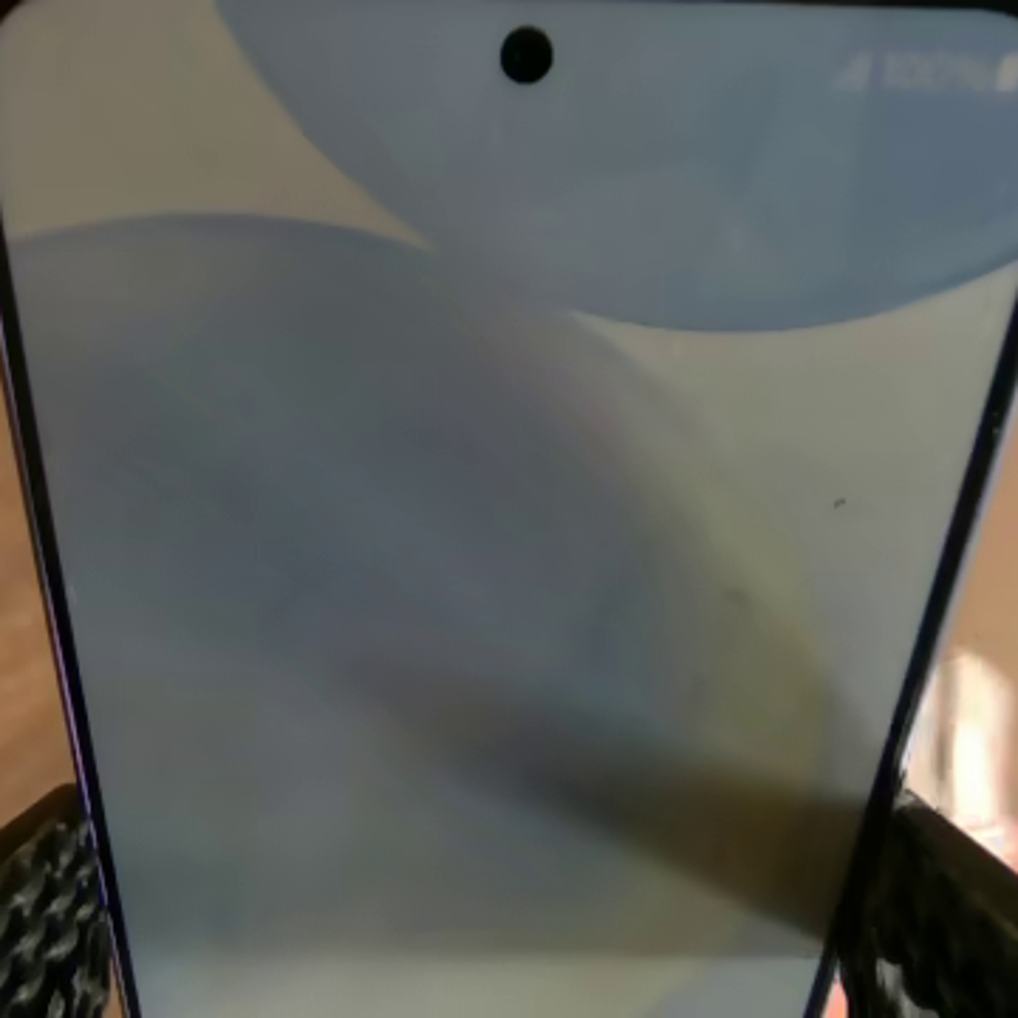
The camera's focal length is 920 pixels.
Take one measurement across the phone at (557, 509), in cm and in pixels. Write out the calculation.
Actual size: about 7.4 cm
Edges: (29, 509), (976, 509)
Apparent size = 976 - 29 = 947 px
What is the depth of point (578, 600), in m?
0.074
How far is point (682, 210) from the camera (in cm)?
6.2
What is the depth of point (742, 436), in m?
0.068
